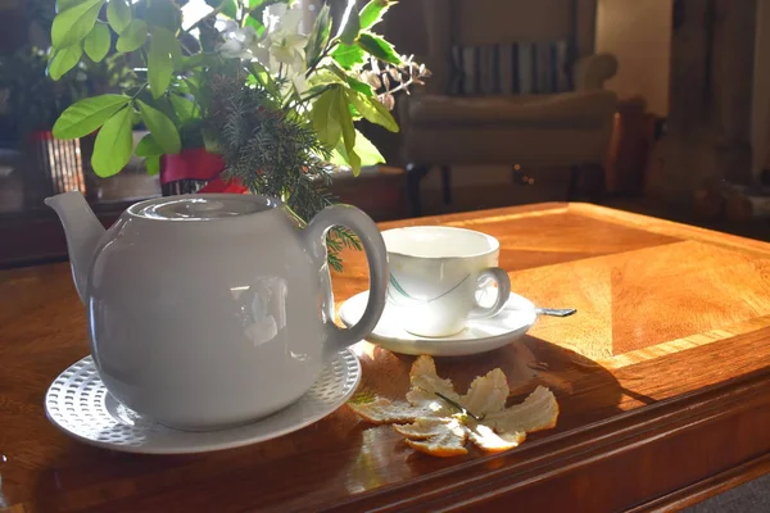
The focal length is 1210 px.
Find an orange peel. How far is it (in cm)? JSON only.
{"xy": [461, 412], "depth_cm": 78.2}
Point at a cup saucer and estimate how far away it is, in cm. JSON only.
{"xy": [150, 437], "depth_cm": 72.6}
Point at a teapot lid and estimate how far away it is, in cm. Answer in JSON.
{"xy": [202, 207], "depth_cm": 75.4}
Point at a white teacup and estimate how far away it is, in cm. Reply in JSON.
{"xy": [443, 277], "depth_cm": 87.8}
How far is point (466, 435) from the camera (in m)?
0.75
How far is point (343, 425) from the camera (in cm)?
76.9
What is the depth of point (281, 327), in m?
0.73
